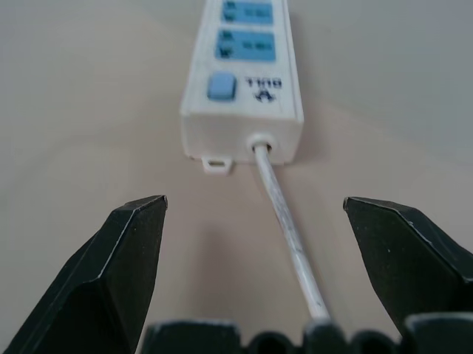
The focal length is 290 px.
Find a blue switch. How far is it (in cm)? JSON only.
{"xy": [222, 84], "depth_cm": 14.8}
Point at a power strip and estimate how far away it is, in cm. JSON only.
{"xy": [242, 103], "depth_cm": 14.5}
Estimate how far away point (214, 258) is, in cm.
13.6
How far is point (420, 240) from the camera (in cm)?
6.6
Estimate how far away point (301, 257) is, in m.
0.130
